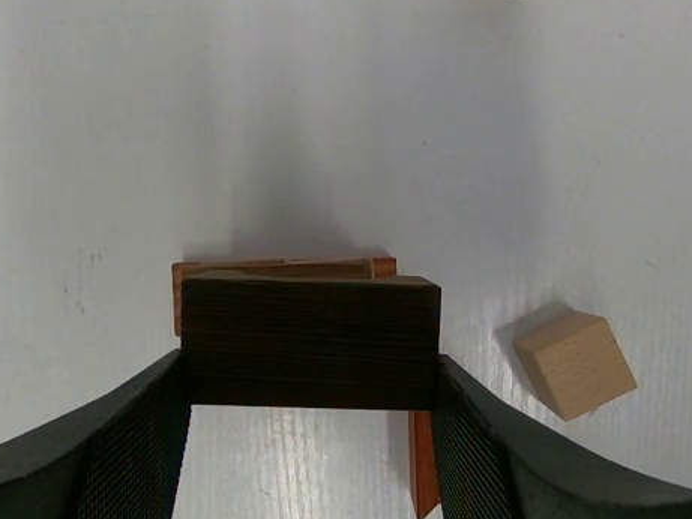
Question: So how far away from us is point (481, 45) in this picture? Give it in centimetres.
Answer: About 24.3 cm

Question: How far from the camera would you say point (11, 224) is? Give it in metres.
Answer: About 0.246 m

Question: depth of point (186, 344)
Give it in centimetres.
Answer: About 13.1 cm

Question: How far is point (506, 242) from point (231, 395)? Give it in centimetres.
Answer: About 15.0 cm

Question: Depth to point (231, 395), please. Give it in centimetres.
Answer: About 13.1 cm

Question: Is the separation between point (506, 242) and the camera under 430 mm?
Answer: Yes

